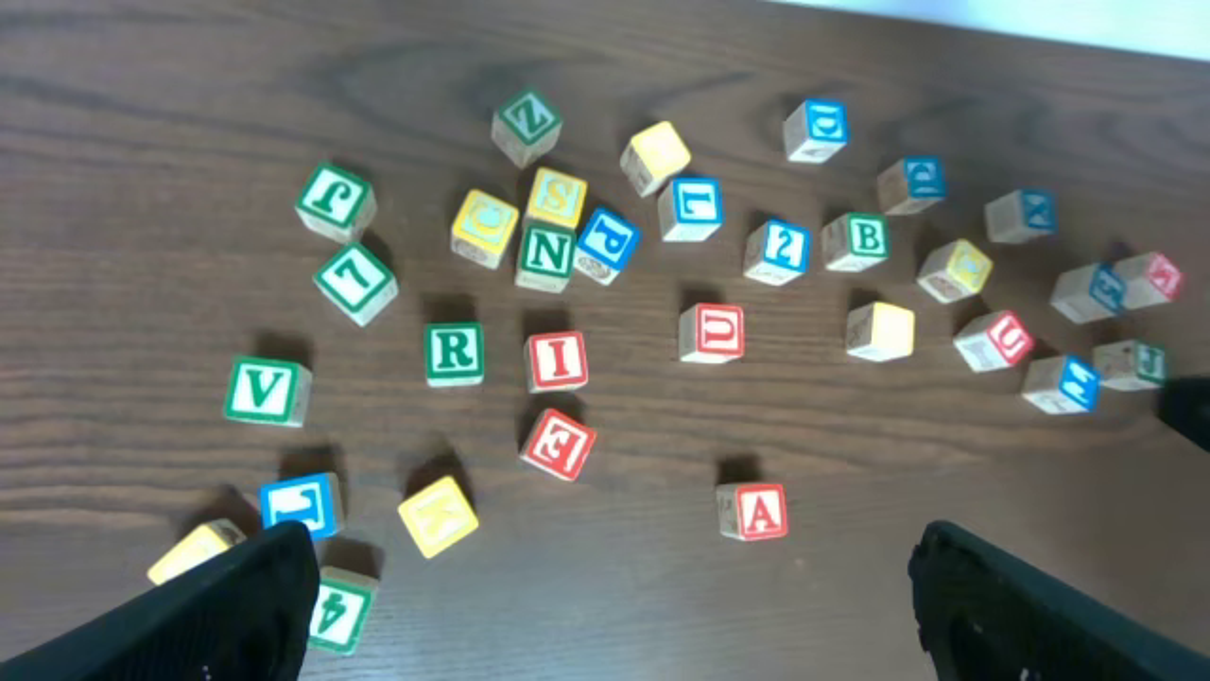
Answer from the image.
The true width of the yellow cube at x=439, y=513 is 3.1 cm.
The photo places the animal-picture cube at x=271, y=384 at a depth of 30.1 cm.
In camera coordinates, the yellow cube at x=439, y=513 has a depth of 30.9 cm.
